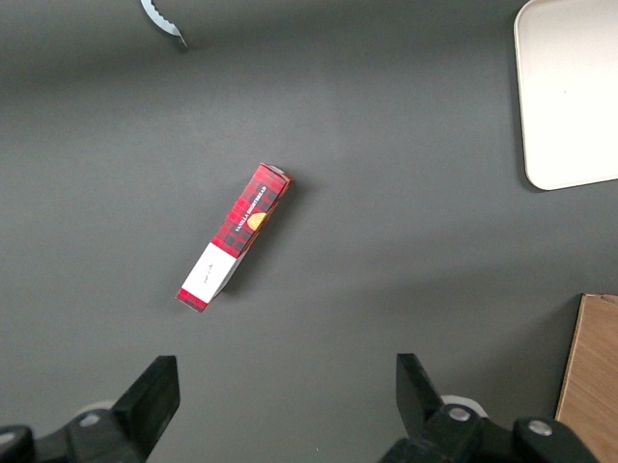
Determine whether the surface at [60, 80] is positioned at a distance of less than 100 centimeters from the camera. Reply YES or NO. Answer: YES
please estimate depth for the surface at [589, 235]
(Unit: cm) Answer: 54.5 centimeters
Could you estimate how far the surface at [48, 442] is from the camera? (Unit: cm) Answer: 9.7 centimeters
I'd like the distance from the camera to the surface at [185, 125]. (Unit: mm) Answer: 527 millimeters
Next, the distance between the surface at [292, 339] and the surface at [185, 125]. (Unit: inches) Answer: 13.8 inches
